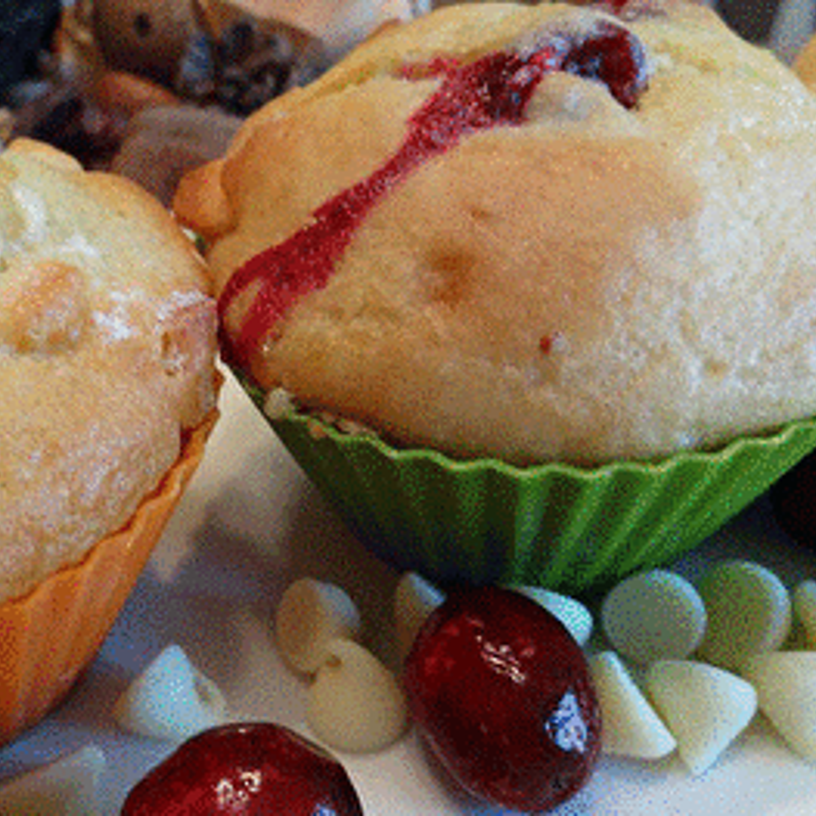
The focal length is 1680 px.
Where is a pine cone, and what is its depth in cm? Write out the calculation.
Position in the image: (246, 66)
Opposite edges: (178, 79), (314, 54)
Apparent span = √((314 - 178)² + (79 - 54)²) = 138 px
Actual span ≈ 2.6 cm
Depth = focal length × actual span / apparent span = 1680 × 2.6 / 138 = 31.7 cm
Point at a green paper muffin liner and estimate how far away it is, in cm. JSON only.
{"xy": [550, 497], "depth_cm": 16.4}
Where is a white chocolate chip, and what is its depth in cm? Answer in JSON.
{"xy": [805, 699], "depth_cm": 15.9}
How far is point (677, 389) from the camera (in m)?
0.158
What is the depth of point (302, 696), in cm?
16.9
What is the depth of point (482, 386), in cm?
15.8
